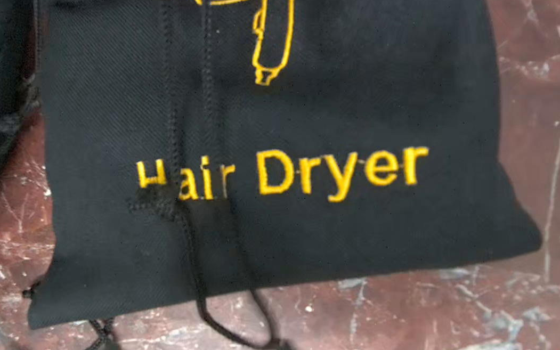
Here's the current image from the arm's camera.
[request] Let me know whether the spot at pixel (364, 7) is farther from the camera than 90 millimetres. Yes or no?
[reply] Yes
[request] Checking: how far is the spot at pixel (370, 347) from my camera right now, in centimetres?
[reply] Estimated at 18.1 centimetres.
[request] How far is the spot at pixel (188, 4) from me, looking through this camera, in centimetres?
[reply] Roughly 12.6 centimetres from the viewpoint.
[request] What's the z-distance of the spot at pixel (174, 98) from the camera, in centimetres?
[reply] The depth is 12.6 centimetres.
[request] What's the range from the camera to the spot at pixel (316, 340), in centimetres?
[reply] Its depth is about 18.1 centimetres.
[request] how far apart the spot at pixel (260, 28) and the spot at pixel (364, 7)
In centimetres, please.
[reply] Close to 3.4 centimetres.
